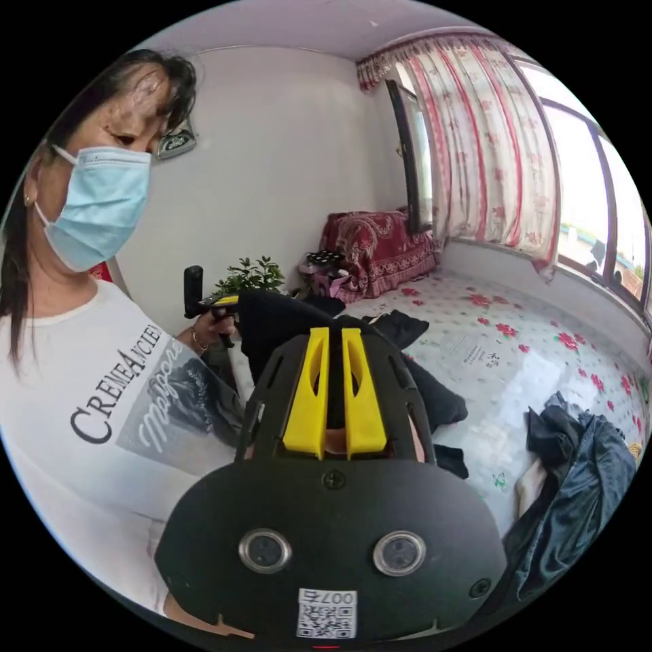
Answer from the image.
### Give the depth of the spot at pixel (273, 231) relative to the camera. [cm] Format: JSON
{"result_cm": 133.3}

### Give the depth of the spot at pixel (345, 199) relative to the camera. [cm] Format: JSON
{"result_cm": 148.3}

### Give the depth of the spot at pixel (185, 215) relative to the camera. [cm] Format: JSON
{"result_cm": 94.6}

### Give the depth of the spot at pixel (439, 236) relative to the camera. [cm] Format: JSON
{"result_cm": 142.7}

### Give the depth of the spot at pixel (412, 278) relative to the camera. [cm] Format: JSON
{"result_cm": 153.3}

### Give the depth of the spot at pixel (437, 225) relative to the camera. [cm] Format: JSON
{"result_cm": 136.8}

